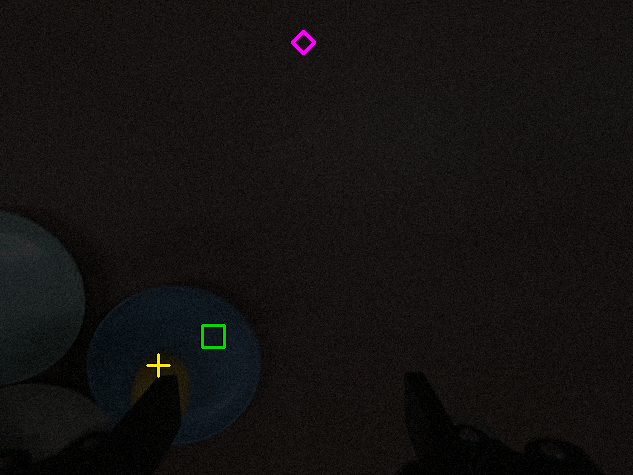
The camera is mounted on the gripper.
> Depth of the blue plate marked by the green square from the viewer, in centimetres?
46.3 cm
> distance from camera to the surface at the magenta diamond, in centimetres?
44.0 cm
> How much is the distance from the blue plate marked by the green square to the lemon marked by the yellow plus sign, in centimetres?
6.7 cm
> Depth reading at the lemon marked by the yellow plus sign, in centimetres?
42.7 cm
